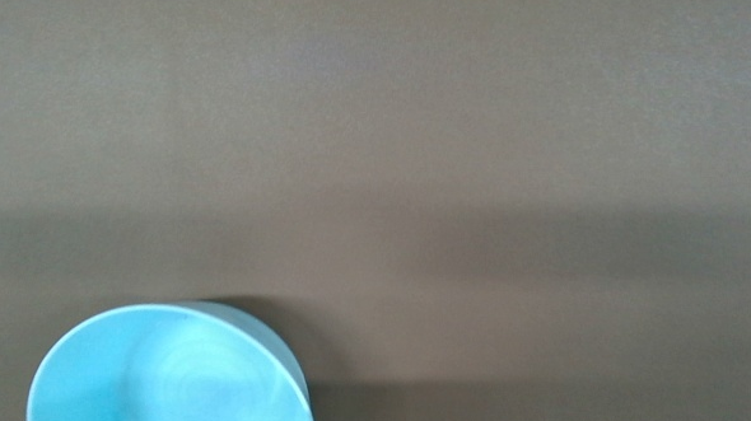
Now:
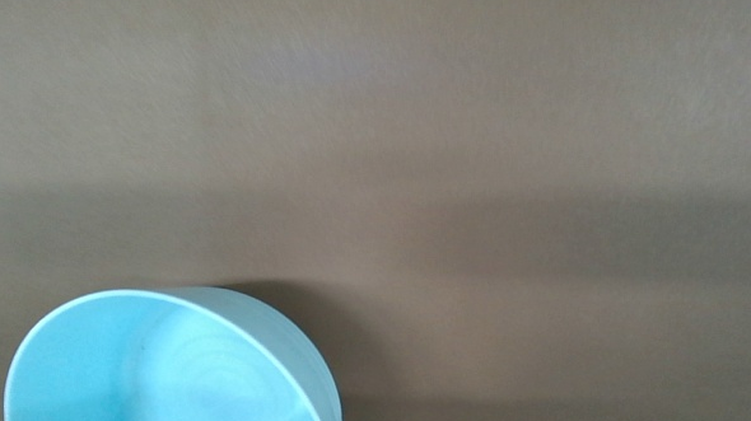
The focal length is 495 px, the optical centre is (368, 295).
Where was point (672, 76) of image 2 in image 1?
[556, 86]
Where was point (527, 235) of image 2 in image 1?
[450, 217]
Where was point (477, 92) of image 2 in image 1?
[403, 99]
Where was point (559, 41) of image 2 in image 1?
[466, 58]
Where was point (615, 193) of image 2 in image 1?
[519, 181]
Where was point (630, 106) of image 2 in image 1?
[526, 109]
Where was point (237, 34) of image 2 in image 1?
[202, 53]
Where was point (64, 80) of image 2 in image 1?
[50, 92]
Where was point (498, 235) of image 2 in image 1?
[426, 218]
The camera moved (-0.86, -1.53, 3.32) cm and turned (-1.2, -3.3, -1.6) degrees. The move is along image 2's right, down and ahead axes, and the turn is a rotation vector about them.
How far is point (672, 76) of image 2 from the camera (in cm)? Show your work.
Same point in image 1: (556, 86)
Lens distortion: small
With the camera's turn undone = (556, 86) rotated by (1.2, 3.3, 1.6) degrees = (597, 74)
Shift in x = 597 - 672 = -75 px
Pixels from centre = 597 - 368 = 229 px
Depth = (focal length * move right - pixels from centre * move ahead) / shift = (495 * (-0.86) - 229 * 3.32) / (-75) = (-425.7 - 760.28) / (-75) = -1185.98 / (-75) = 15.8 cm
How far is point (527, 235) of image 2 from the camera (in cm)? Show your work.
Same point in image 1: (450, 217)
Lens distortion: small
With the camera's turn undone = (450, 217) rotated by (1.2, 3.3, 1.6) degrees = (482, 208)
Shift in x = 482 - 527 = -45 px
Pixels from centre = 482 - 368 = 114 px
Depth = (focal length * move right - pixels from centre * move ahead) / shift = (495 * (-0.86) - 114 * 3.32) / (-45) = (-425.7 - 378.48) / (-45) = -804.18 / (-45) = 17.9 cm
